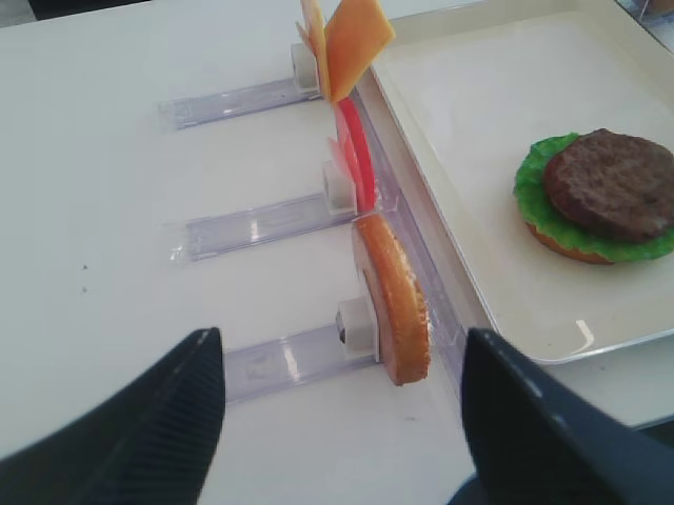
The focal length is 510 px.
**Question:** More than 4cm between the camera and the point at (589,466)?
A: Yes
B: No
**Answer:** A

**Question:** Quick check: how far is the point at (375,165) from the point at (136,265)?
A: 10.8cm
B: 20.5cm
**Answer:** B

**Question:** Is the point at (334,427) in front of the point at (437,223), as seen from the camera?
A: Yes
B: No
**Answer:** A

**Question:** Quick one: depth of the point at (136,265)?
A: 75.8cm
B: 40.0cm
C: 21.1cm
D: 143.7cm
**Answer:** B

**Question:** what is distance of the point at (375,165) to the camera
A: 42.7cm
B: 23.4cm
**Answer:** A

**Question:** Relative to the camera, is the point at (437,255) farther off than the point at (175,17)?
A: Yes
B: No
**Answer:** B

